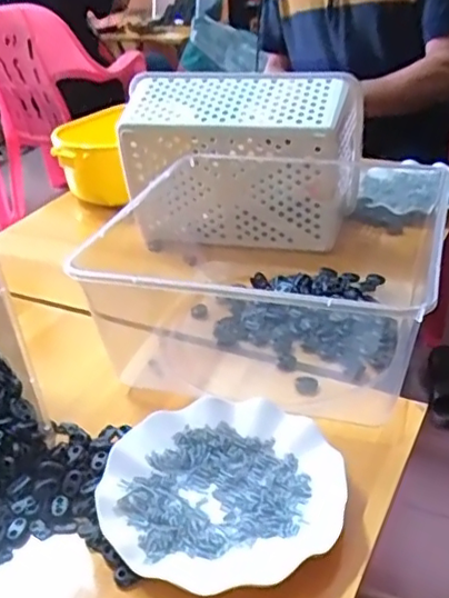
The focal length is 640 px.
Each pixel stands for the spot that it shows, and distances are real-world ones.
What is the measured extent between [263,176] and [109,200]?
0.921 feet

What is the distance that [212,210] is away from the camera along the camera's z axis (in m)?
0.830

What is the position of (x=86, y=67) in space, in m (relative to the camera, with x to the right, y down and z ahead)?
(-0.385, -0.643, 1.831)

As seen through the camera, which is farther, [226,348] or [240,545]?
[226,348]

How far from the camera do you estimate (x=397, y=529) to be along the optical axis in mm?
1039

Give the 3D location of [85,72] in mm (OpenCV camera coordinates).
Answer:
(-392, -634, 1849)

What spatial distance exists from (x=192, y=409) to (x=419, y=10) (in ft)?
3.172

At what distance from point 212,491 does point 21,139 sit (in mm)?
1816

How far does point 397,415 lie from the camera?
56.4cm

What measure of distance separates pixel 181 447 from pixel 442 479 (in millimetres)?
783

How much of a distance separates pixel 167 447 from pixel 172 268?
14.04 inches

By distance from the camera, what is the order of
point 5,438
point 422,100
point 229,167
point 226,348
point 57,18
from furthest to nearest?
1. point 57,18
2. point 422,100
3. point 229,167
4. point 226,348
5. point 5,438

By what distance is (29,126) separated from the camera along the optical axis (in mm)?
2017

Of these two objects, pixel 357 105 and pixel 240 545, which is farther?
pixel 357 105

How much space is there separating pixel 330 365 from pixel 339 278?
0.450 feet

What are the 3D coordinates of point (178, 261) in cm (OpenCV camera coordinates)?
(-6.0, -4.8, 84.1)

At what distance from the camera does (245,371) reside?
0.625 metres

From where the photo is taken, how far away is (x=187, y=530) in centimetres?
45.7

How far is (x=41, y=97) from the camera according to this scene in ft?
6.315

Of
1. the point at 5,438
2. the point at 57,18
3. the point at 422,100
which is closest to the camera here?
the point at 5,438

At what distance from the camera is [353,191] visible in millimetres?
881

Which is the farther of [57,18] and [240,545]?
[57,18]

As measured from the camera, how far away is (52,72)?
1.861 meters
